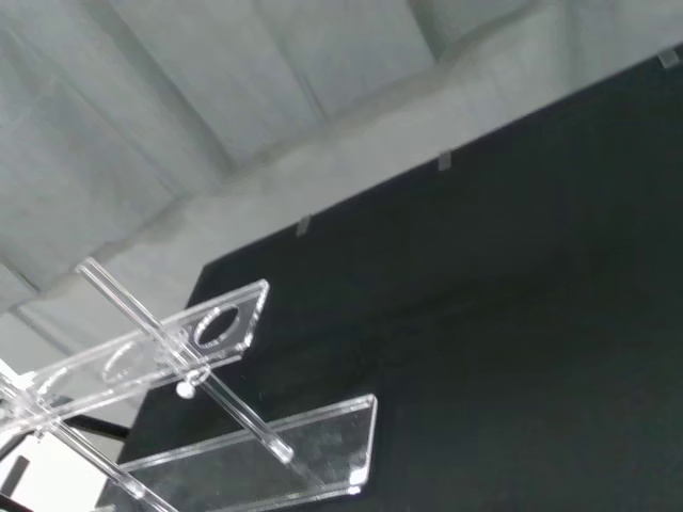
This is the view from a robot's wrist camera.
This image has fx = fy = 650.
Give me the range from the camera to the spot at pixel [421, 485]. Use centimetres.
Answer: 55.2 cm
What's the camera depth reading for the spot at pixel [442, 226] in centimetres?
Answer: 81.1 cm
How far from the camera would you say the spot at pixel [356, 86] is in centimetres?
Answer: 125.7 cm
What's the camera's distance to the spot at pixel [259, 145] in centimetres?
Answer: 137.5 cm
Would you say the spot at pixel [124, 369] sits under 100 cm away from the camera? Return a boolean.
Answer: true
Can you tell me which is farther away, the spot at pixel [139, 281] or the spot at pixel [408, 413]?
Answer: the spot at pixel [139, 281]
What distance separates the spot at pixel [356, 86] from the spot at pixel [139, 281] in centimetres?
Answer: 81.9 cm
